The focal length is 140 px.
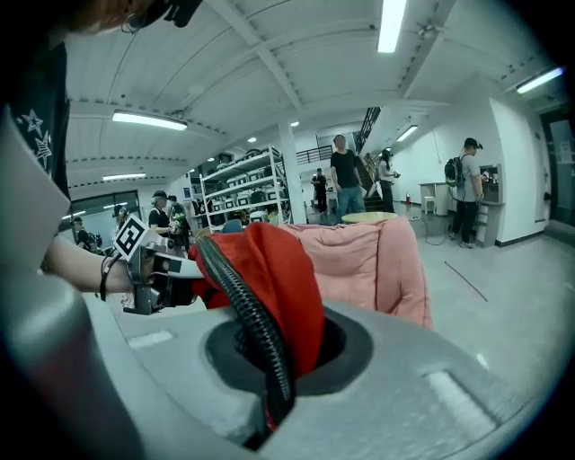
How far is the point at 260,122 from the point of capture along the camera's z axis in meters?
2.550

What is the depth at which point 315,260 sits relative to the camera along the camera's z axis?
0.623 meters

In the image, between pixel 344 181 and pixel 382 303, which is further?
pixel 344 181

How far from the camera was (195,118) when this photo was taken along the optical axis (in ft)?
6.164

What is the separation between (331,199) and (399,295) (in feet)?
14.602

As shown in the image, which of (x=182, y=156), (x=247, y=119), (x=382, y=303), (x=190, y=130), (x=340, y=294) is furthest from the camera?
(x=182, y=156)

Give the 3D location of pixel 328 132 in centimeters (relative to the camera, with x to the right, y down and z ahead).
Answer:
(149.9, -386.0, 481.4)

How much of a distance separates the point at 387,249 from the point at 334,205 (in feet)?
13.963

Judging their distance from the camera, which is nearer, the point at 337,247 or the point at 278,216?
the point at 337,247

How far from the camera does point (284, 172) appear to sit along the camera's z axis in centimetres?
270.3

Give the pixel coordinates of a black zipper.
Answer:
[255,319]

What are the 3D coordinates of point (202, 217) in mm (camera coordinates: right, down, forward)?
(-3756, -388, 5154)

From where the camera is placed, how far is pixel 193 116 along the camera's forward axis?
1.811 m

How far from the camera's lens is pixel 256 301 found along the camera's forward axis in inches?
3.15

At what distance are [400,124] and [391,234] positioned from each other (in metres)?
4.821

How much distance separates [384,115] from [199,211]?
7493mm

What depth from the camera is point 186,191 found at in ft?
17.198

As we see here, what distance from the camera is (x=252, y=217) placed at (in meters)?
2.504
